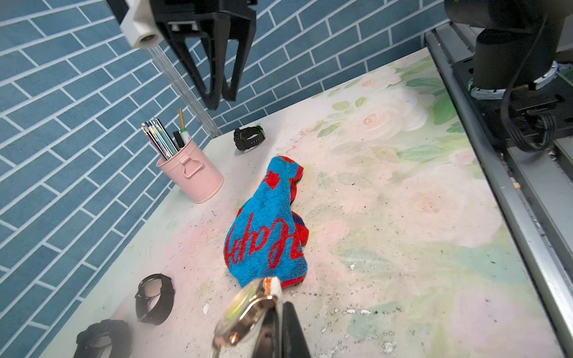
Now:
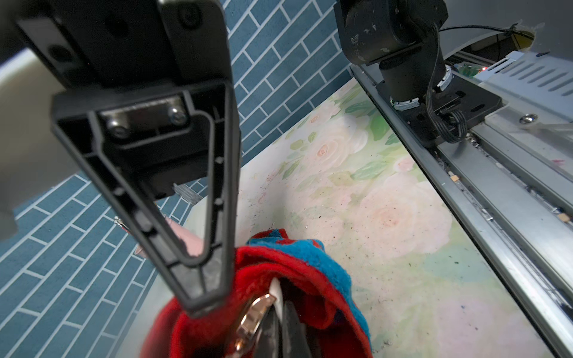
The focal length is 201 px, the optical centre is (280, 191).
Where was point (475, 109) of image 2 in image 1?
[569, 120]
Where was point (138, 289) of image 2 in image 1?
[148, 201]
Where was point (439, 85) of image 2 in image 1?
[536, 81]
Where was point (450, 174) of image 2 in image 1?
[512, 180]
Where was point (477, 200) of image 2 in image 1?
[533, 213]
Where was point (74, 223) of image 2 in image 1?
[97, 118]
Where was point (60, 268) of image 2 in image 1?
[81, 158]
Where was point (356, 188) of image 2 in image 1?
[401, 166]
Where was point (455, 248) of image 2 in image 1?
[496, 250]
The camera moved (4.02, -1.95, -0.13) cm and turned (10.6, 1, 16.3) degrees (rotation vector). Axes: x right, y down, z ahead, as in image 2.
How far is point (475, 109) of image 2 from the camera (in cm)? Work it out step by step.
Same point in image 1: (569, 120)
Lens distortion: small
Corrected for the turn = (569, 120) rotated by (-10.6, -1, -16.3) degrees = (514, 92)
Shift in x = 514 − 475 = 39 px
Pixels from centre = 514 − 280 = 234 px
Depth = (focal length × move right − pixels from centre × move ahead) / shift = (201 × 4.02 − 234 × (-0.13)) / 39 = (808.02 − (-30.42)) / 39 = 838.44 / 39 = 21.5 cm
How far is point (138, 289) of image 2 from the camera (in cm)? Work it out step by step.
Same point in image 1: (148, 201)
Lens distortion: small, but non-square pixels can throw off triangulation
Estimated depth ≈ 59.0 cm
